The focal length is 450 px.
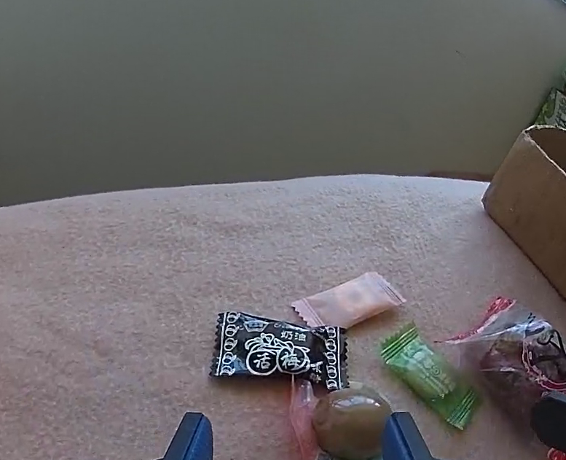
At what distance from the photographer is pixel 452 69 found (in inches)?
27.31

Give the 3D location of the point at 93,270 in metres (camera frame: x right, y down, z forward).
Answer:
(-0.081, 0.015, 0.180)

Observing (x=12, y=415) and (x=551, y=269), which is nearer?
(x=12, y=415)

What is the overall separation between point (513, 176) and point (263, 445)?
0.697 feet

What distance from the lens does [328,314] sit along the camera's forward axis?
182 millimetres

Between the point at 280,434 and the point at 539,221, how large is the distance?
0.192 meters

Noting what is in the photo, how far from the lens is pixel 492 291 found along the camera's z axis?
21.6 cm

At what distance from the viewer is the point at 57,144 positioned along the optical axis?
1.816 ft

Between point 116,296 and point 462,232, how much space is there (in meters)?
0.190

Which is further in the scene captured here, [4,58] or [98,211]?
[4,58]

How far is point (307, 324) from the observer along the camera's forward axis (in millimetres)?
178

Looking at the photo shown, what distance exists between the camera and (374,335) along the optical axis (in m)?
0.182

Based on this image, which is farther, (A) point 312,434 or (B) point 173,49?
(B) point 173,49

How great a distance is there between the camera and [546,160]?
21.8cm

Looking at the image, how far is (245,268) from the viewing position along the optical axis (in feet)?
0.644

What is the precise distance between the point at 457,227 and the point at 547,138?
0.330 ft

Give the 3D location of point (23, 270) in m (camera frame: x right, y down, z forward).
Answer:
(-0.113, 0.013, 0.173)

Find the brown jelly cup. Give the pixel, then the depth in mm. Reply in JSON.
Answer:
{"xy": [351, 412], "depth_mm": 137}
